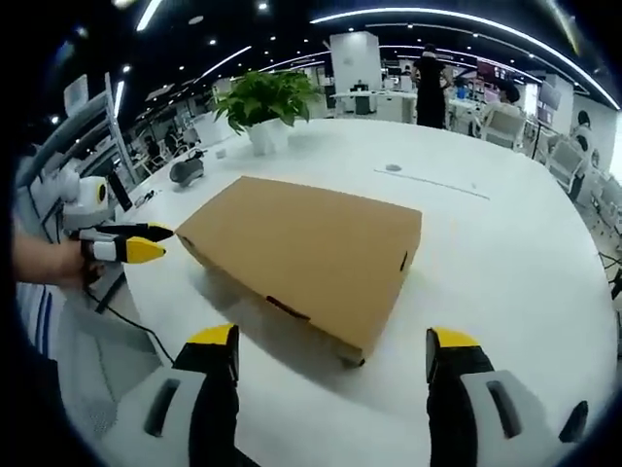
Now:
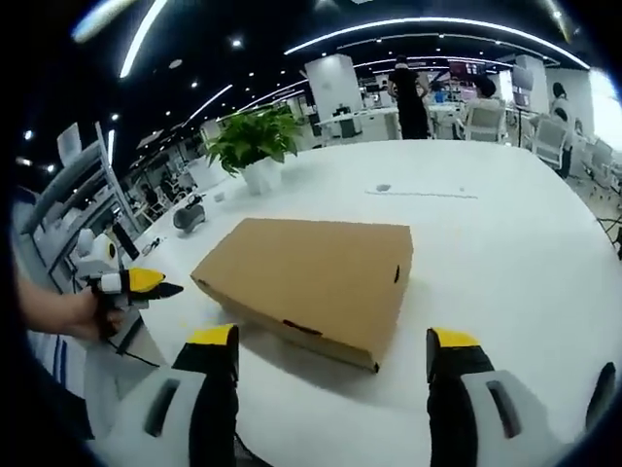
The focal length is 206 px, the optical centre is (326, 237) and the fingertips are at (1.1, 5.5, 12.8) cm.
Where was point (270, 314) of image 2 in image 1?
[254, 288]
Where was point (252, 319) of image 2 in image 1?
[234, 288]
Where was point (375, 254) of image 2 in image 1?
[382, 235]
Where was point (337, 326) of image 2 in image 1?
[327, 312]
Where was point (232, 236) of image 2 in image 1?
[226, 194]
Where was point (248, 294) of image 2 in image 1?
[233, 260]
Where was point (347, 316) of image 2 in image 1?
[343, 302]
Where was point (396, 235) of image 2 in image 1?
[406, 219]
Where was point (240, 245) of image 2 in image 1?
[233, 205]
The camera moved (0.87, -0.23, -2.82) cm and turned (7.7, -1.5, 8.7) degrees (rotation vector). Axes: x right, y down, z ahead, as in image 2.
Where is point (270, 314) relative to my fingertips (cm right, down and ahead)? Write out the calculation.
Same point in image 1: (254, 288)
Lens distortion: too large to triangulate
Depth by eye ≈ 18.0 cm
Right of the camera ≈ -5.3 cm
Down from the camera ≈ 7.3 cm
Offset = (right, down, depth) - fingertips = (-5.3, 7.3, 18.0) - (1.1, 5.5, 12.8) = (-6.4, 1.8, 5.2) cm
Is that point where the fingertips would close? no
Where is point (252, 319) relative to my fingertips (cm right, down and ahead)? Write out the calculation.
Same point in image 1: (234, 288)
Lens distortion: too large to triangulate
Depth by eye ≈ 23.5 cm
Right of the camera ≈ -9.5 cm
Down from the camera ≈ 10.5 cm
Offset = (right, down, depth) - fingertips = (-9.5, 10.5, 23.5) - (1.1, 5.5, 12.8) = (-10.6, 5.0, 10.7) cm
Is that point where the fingertips would close? no
